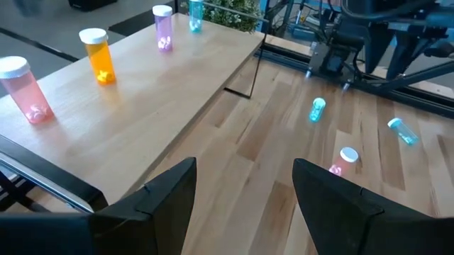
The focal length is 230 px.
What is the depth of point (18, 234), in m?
0.034
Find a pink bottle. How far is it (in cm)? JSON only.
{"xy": [18, 81], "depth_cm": 19.9}
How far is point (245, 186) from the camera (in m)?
0.378
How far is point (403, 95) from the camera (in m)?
0.599
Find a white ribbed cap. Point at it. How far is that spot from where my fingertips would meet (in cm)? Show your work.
Where the fingertips would meet: pixel (249, 169), depth: about 11.0 cm
White ribbed cap: pixel (163, 10), depth: about 32.7 cm
Forward = object depth - fingertip depth = 32.7 - 11.0 = 21.7 cm
Right of the fingertips: about -10.3 cm
Down from the fingertips: about -18.9 cm
Distance = sqrt(forward^2 + right^2 + down^2) = sqrt(21.7^2 + (-10.3)^2 + (-18.9)^2) = 30.6 cm
